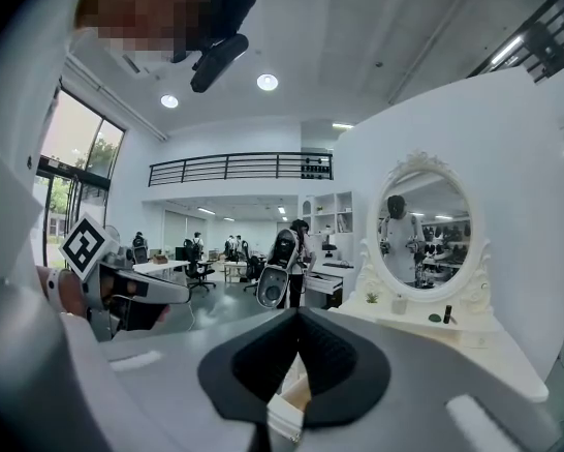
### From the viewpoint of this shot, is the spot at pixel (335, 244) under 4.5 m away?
yep

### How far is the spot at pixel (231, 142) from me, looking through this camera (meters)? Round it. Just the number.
4.6

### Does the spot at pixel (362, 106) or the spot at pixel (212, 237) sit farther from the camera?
spot at pixel (212, 237)

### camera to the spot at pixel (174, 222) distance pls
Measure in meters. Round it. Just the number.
5.7

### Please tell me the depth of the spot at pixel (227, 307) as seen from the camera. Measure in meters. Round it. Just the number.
2.5

